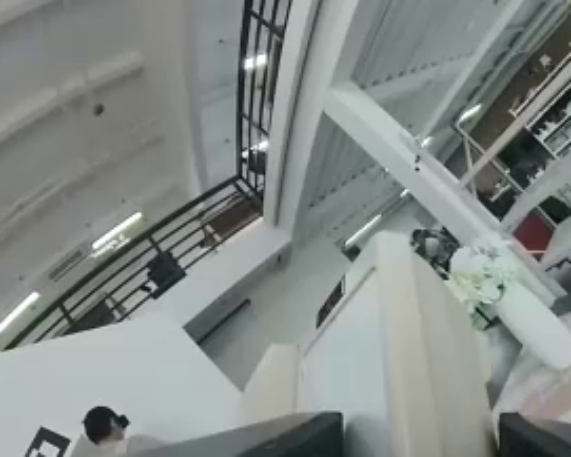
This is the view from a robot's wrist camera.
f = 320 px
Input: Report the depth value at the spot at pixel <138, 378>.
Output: Approximately 208 centimetres.
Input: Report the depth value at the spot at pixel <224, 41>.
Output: Approximately 553 centimetres.
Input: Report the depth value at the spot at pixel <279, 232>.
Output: Approximately 451 centimetres.
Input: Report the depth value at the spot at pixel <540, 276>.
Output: Approximately 167 centimetres.
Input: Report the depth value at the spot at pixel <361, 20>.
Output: Approximately 188 centimetres.
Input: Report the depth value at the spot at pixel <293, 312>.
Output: Approximately 493 centimetres.
